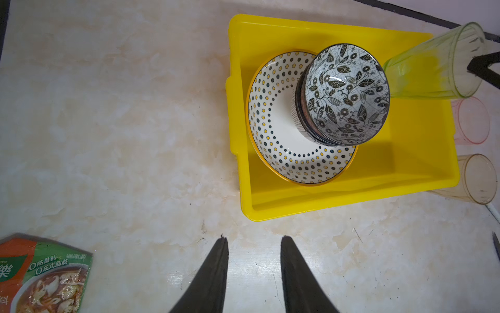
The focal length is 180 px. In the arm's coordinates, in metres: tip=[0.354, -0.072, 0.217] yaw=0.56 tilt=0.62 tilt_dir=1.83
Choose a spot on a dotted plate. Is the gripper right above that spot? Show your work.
Dotted plate: at (306, 163)
Going straight down, the gripper lands at: (225, 198)
Gap right in the picture ≈ 0.131 m
Gap up in the picture ≈ 0.054 m
Picture right, in the arm's axes = (cos(yaw), sin(yaw)) = (cos(0.56), sin(0.56)) = (0.847, 0.531)
Picture up, in the arm's axes = (-sin(yaw), cos(yaw)) = (-0.531, 0.847)
Move = gap right × picture right + gap up × picture up = 0.131 × (0.847, 0.531) + 0.054 × (-0.531, 0.847) = (0.082, 0.115) m
Target = tip + move = (0.354, -0.072) + (0.082, 0.115) = (0.436, 0.043) m
Distance to move = √(0.082² + 0.115²) = 0.141 m
Lined up (within 0.02 m)? 0.141 ≥ 0.02, so no
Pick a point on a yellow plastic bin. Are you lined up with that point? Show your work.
Yellow plastic bin: at (405, 162)
Going straight down, the gripper lands at: (225, 198)
Gap right in the picture ≈ 0.361 m
Gap up in the picture ≈ 0.058 m
Picture right, in the arm's axes = (cos(yaw), sin(yaw)) = (cos(0.56), sin(0.56)) = (0.847, 0.531)
Picture up, in the arm's axes = (-sin(yaw), cos(yaw)) = (-0.531, 0.847)
Move = gap right × picture right + gap up × picture up = 0.361 × (0.847, 0.531) + 0.058 × (-0.531, 0.847) = (0.275, 0.241) m
Target = tip + move = (0.354, -0.072) + (0.275, 0.241) = (0.629, 0.169) m
Distance to move = √(0.275² + 0.241²) = 0.366 m
Lined up (within 0.02 m)? 0.366 ≥ 0.02, so no
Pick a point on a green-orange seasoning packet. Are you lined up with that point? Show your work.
Green-orange seasoning packet: at (44, 269)
Going straight down, the gripper lands at: (225, 198)
Gap right in the picture ≈ -0.232 m
Gap up in the picture ≈ -0.075 m
Picture right, in the arm's axes = (cos(yaw), sin(yaw)) = (cos(0.56), sin(0.56)) = (0.847, 0.531)
Picture up, in the arm's axes = (-sin(yaw), cos(yaw)) = (-0.531, 0.847)
Move = gap right × picture right + gap up × picture up = -0.232 × (0.847, 0.531) + (-0.075) × (-0.531, 0.847) = (-0.157, -0.187) m
Target = tip + move = (0.354, -0.072) + (-0.157, -0.187) = (0.197, -0.259) m
Distance to move = √((-0.157)² + (-0.187)²) = 0.244 m
Lined up (within 0.02 m)? 0.244 ≥ 0.02, so no
